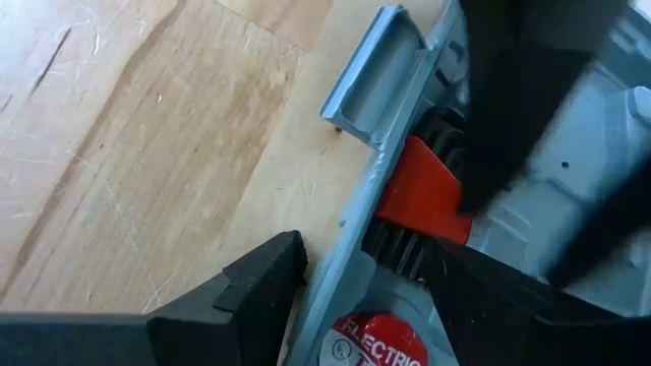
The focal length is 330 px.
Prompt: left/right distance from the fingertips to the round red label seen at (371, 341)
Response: Probably 0.3 centimetres to the right.

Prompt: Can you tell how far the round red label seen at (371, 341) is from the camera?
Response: It's 9.7 centimetres away.

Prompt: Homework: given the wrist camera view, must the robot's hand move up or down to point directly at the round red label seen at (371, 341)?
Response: The answer is down.

